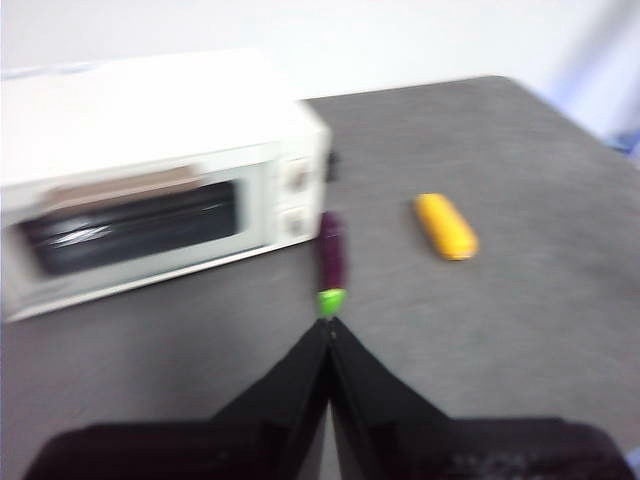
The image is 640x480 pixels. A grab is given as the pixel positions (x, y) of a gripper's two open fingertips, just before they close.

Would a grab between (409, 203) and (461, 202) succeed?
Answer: No

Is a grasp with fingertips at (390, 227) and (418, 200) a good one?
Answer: No

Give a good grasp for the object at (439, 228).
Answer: [[420, 244], [479, 247]]

